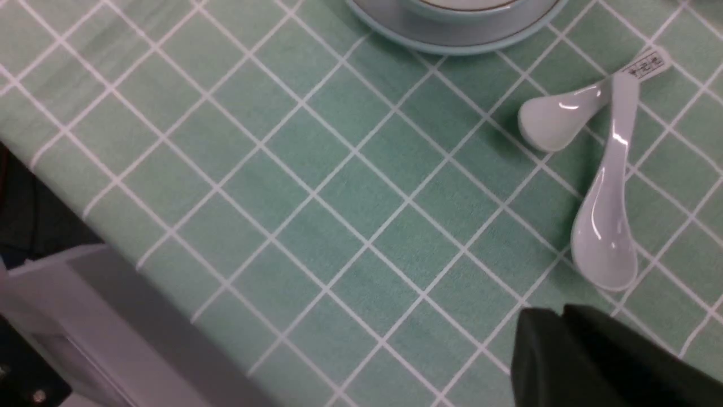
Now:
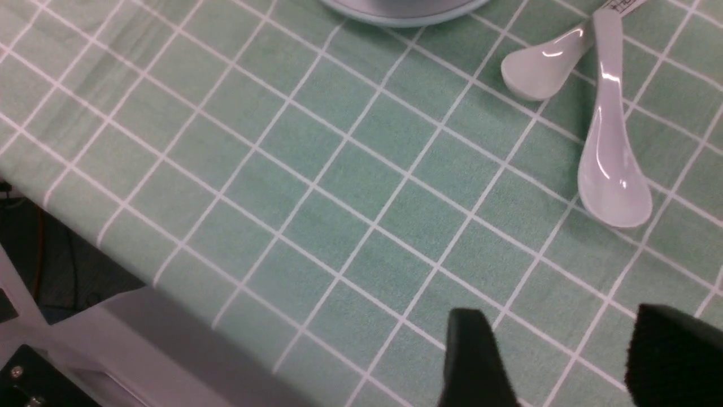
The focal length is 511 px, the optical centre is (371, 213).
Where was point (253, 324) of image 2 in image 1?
[233, 324]
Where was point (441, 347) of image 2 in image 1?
[415, 374]
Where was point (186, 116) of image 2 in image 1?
[193, 100]
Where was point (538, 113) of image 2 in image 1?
[543, 161]
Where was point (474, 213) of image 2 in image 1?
[467, 249]
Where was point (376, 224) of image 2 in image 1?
[370, 243]
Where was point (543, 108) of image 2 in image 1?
[549, 157]
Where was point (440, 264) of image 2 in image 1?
[427, 293]
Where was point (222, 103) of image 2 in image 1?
[233, 93]
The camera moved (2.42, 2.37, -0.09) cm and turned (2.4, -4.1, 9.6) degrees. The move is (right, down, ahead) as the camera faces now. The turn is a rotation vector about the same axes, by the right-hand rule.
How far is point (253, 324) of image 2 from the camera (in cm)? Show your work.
Match in image 1: (233, 324)
Lens distortion: small
Without the rotation = (233, 324) rotated by (-2.4, 4.1, -9.6) degrees = (292, 363)
Parallax in x = 292 - 253 = 39 px
Pixels from centre = 292 - 371 = -79 px
Depth = (focal length * move right - pixels from centre * move ahead) / parallax = (511 * 2.42 - (-79) * (-0.09)) / 39 = (1236.62 - 7.11) / 39 = 1229.51 / 39 = 31.5 cm
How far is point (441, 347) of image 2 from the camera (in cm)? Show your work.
Match in image 1: (415, 374)
Lens distortion: small
Without the rotation = (415, 374) rotated by (-2.4, 4.1, -9.6) degrees = (482, 387)
Parallax in x = 482 - 441 = 41 px
Pixels from centre = 482 - 371 = 111 px
Depth = (focal length * move right - pixels from centre * move ahead) / parallax = (511 * 2.42 - 111 * (-0.09)) / 41 = (1236.62 - (-9.99)) / 41 = 1246.61 / 41 = 30.4 cm
